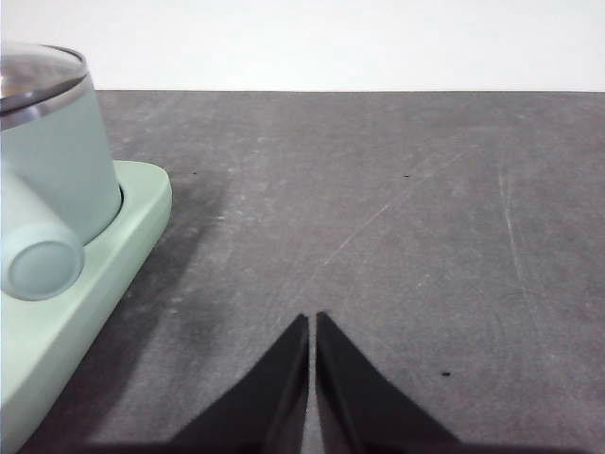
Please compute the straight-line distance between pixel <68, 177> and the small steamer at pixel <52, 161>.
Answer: 0.014 m
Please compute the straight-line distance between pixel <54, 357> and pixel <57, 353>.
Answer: 0.002 m
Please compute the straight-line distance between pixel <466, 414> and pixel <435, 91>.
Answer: 0.572 m
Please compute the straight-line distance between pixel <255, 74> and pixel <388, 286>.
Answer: 0.497 m
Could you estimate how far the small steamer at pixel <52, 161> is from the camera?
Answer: 0.226 m
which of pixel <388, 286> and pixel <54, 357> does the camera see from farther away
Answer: pixel <388, 286>
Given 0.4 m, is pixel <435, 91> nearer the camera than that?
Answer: no
